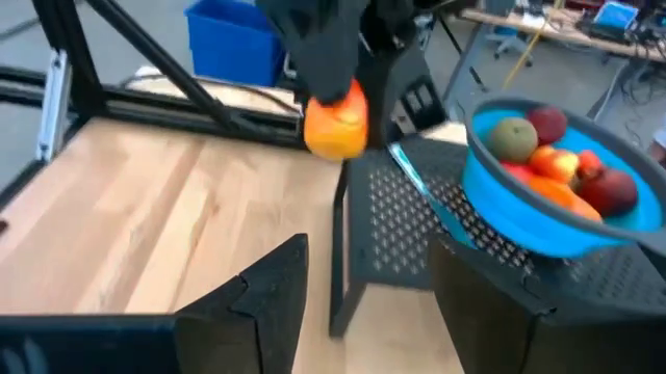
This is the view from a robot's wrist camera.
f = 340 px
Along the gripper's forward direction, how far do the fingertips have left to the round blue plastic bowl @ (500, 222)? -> 18.6 centimeters
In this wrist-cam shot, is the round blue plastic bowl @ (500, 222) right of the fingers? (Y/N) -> Y
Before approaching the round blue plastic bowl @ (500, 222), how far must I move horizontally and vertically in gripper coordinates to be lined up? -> 14.3 centimeters to the right, 8.3 centimeters down
